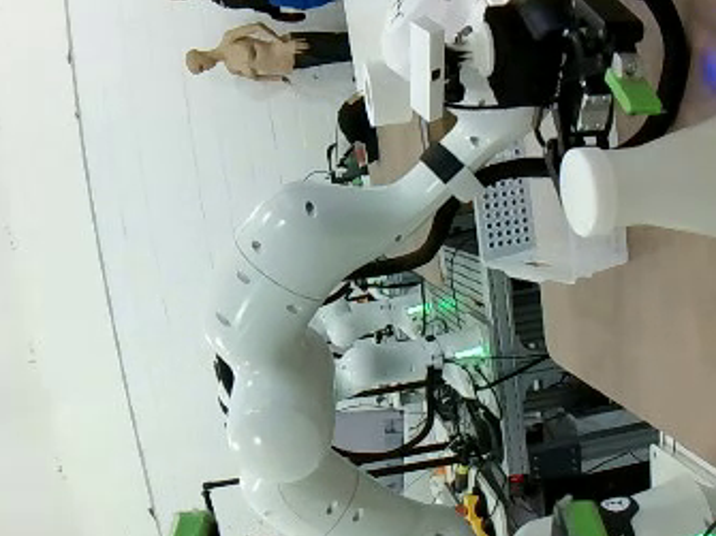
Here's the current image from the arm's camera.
Camera distance of the surface at [41, 169] in feet? No need to be exact.
Answer:
14 feet
Work out how far the surface at [137, 334] is from the camera's viewpoint. Use feet. No need to be exact.
Answer:
14 feet
Say the depth of the surface at [11, 289]. Use feet. No need to be exact.
Answer:
14 feet
distance camera the surface at [152, 73]
Use feet. No need to be exact.
Answer:
14 feet
From the viewpoint of this shot, is the surface at [65, 532] under 10 feet away?
Answer:
No
